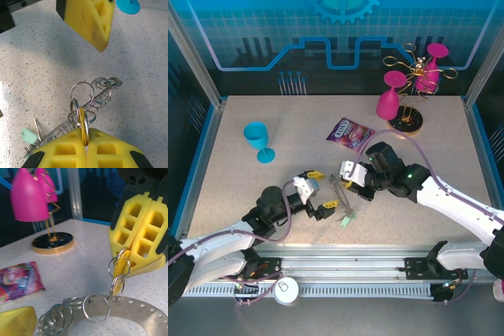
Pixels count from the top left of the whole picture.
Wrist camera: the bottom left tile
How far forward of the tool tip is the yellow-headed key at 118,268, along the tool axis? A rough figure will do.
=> approx. 4 centimetres
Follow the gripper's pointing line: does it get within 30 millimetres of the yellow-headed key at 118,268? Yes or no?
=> yes
